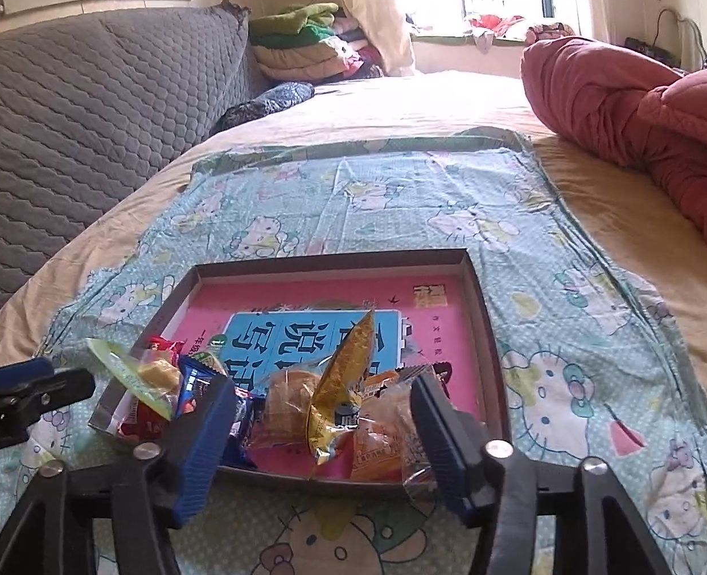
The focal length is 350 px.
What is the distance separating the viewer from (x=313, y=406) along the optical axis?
20.3 centimetres

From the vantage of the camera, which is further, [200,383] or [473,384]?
[473,384]

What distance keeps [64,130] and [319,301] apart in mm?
754

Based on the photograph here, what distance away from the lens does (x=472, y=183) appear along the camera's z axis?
0.513 meters

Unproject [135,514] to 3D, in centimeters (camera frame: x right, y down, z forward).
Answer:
(-4.4, 4.8, 5.1)

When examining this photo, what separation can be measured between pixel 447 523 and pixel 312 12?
2088 mm

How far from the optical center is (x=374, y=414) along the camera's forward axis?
0.695 feet

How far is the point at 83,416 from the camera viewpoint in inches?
9.36

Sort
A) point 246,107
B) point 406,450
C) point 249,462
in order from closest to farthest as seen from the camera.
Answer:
point 406,450, point 249,462, point 246,107

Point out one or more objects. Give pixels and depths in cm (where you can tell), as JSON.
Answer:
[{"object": "grey quilted headboard", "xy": [17, 131]}, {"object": "crumpled yellow packet", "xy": [341, 376], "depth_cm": 20.5}, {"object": "shallow grey box", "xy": [330, 259], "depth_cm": 35.7}]

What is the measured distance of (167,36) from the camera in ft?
2.866

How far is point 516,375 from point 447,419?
187 millimetres

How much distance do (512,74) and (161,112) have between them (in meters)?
2.585

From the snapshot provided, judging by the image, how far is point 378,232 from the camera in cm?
43.1

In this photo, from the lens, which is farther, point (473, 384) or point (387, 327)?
point (387, 327)

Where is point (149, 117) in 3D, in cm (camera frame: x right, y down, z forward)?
(-59.3, -50.9, 81.8)

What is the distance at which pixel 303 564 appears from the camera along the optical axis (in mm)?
156

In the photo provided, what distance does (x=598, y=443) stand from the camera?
185mm
